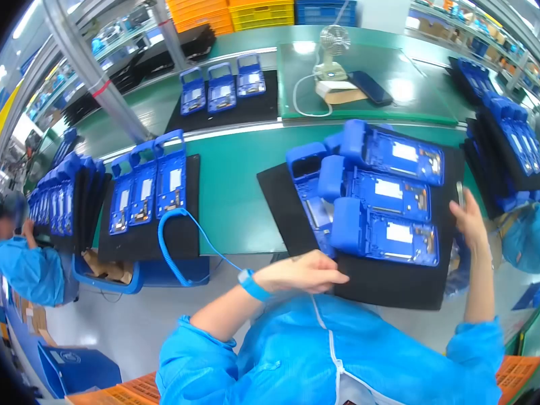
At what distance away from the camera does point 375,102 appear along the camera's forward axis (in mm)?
469

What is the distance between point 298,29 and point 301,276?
81.35 inches

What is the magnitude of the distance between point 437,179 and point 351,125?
208 millimetres

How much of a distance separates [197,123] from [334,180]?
16.75 inches

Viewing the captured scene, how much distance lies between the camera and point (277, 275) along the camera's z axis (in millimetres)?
275

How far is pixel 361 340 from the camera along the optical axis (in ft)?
0.84

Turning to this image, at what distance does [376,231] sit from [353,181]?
0.332 ft

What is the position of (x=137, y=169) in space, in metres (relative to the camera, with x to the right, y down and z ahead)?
(-0.367, -0.087, 0.482)

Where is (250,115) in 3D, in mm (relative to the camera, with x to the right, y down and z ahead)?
(-55, -234, 523)

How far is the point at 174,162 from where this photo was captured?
0.48m

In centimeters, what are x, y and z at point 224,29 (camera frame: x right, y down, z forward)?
(-38.0, -132.7, 116.2)

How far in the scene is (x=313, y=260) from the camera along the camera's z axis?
284mm

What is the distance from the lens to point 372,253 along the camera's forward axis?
0.29 m

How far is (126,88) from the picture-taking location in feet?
2.62

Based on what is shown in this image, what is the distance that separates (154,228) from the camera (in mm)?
433

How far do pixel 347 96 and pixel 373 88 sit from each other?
0.09 metres

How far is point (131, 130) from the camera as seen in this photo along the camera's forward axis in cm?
46.4

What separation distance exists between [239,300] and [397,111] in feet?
2.00
